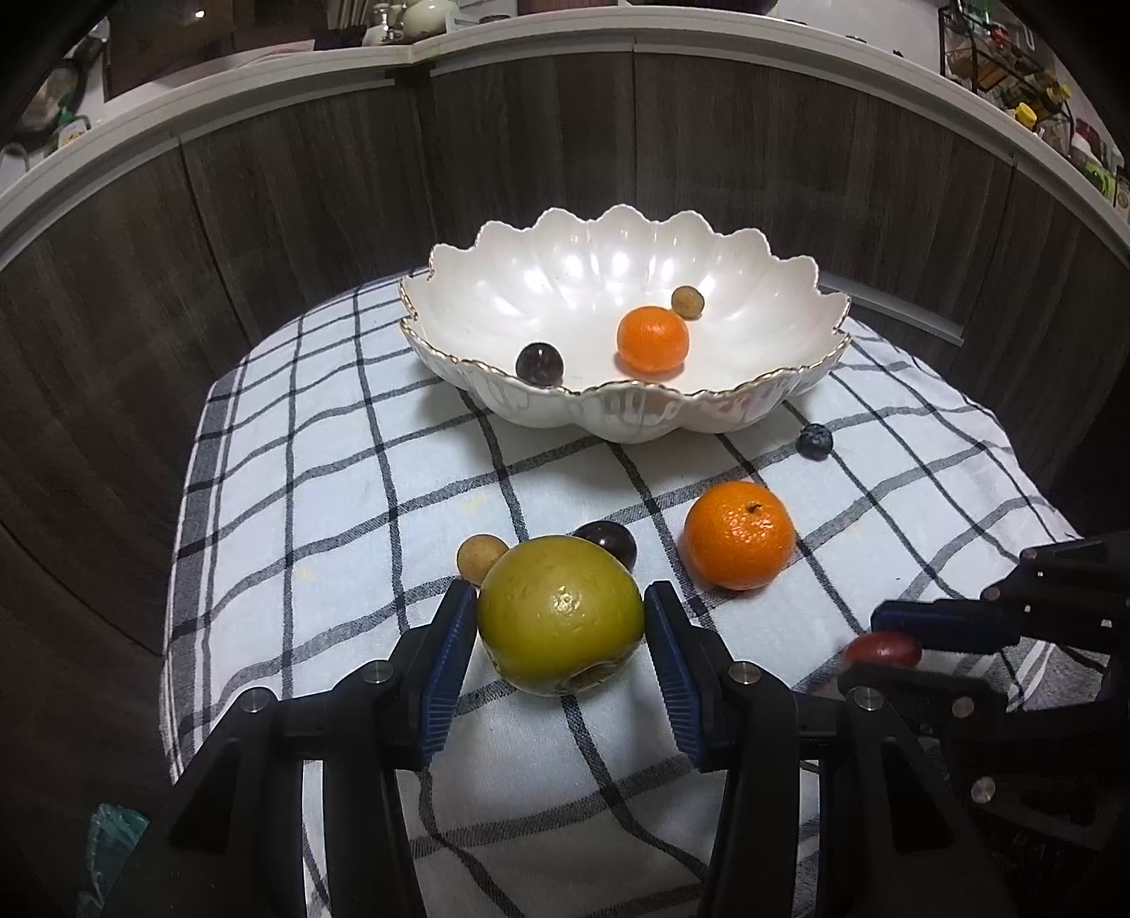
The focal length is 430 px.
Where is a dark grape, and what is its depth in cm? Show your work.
Location: (539, 364)
Endpoints: (515, 364), (563, 364)
Size in pixels = 563 - 515 = 48 px
True size ≈ 2.8 cm
Depth = focal length × true size / size in pixels = 430 × 2.8 / 48 = 25.1 cm
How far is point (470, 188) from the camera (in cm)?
62.6
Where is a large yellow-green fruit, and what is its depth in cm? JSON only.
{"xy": [558, 604], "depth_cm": 10.4}
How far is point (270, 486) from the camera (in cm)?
22.2
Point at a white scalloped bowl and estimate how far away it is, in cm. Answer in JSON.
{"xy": [558, 282], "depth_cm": 33.8}
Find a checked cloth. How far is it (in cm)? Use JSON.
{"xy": [343, 473], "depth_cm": 22.6}
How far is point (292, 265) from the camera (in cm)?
45.7
